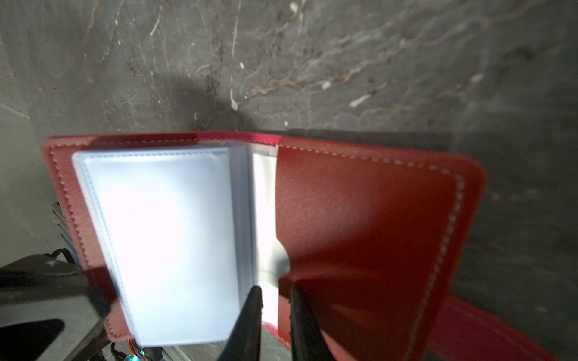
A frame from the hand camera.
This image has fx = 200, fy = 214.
**Depth to pixel <229, 213>, please. Give it in cm. Number only.**
8.4

**Find the depth of pixel <82, 294>. Give it in cm. Number only.**
9.0

**The point at pixel <163, 234> from pixel <298, 217>, distance? Give it in cm. Number only.**
5.6

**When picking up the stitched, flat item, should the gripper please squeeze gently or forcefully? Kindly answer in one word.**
Gently

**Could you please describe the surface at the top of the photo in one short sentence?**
It is a dark grey, stone-like surface with lighter streaks and flecks.

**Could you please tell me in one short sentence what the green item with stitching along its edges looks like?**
The item with stitched edges is actually red rather than green, and it looks flat with rounded corners.

